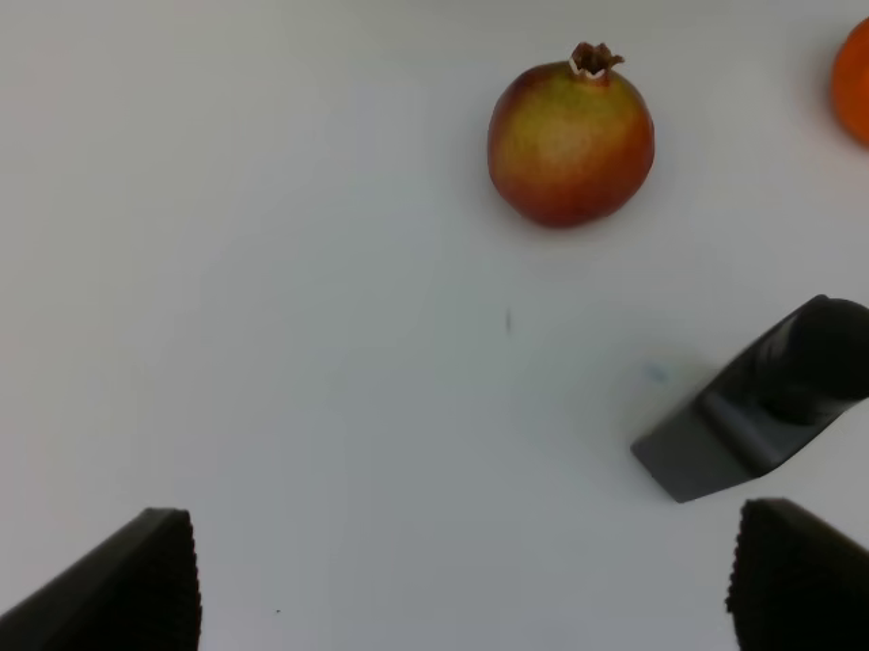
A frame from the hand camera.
> In this image, is the orange at (849, 88) less than 30 in from the tips of the fingers? Reply YES or NO.
YES.
